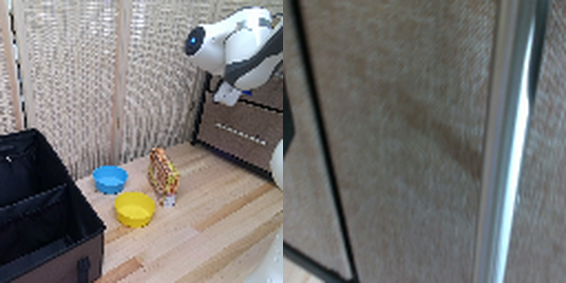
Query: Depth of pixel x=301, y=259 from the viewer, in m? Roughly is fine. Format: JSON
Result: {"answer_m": 0.24}
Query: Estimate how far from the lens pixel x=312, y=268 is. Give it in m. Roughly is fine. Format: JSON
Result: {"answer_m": 0.24}
